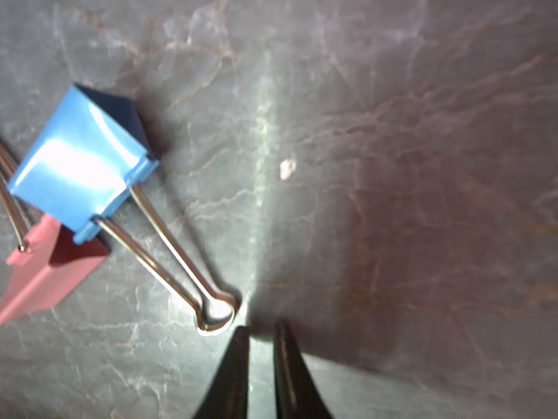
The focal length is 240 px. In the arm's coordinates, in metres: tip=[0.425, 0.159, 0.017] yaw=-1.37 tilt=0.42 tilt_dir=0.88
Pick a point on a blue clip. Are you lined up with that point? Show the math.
Blue clip: at (80, 170)
Where the gripper would land: (263, 331)
Gap right in the image ≈ -0.065 m
Gap up in the image ≈ 0.063 m
Image right, in the arm's axes = (cos(yaw), sin(yaw)) = (cos(-1.37), sin(-1.37)) = (0.199, -0.980)
Image up, in the arm's axes = (-sin(yaw), cos(yaw)) = (0.980, 0.199)
Move = gap right × image right + gap up × image up = -0.065 × (0.199, -0.980) + 0.063 × (0.980, 0.199) = (0.049, 0.076) m
Goal = tip + move = (0.425, 0.159) + (0.049, 0.076) = (0.474, 0.235) m
Distance to move = √(0.049² + 0.076²) = 0.090 m
Lined up (within 0.02 m)? 0.090 ≥ 0.02, so no
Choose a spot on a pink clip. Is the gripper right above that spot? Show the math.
Pink clip: at (43, 279)
Where the gripper would land: (263, 331)
Gap right in the image ≈ -0.088 m
Gap up in the image ≈ 0.021 m
Image right, in the arm's axes = (cos(yaw), sin(yaw)) = (cos(-1.37), sin(-1.37)) = (0.199, -0.980)
Image up, in the arm's axes = (-sin(yaw), cos(yaw)) = (0.980, 0.199)
Move = gap right × image right + gap up × image up = -0.088 × (0.199, -0.980) + 0.021 × (0.980, 0.199) = (0.003, 0.090) m
Goal = tip + move = (0.425, 0.159) + (0.003, 0.090) = (0.428, 0.249) m
Distance to move = √(0.003² + 0.090²) = 0.090 m
Lined up (within 0.02 m)? 0.090 ≥ 0.02, so no
